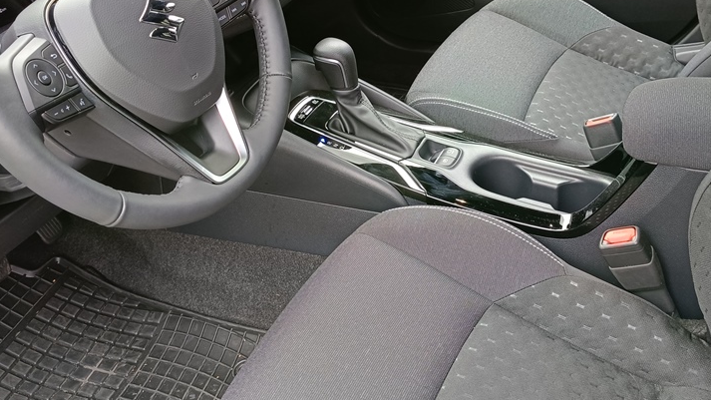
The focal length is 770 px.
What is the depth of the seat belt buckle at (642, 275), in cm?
91.6
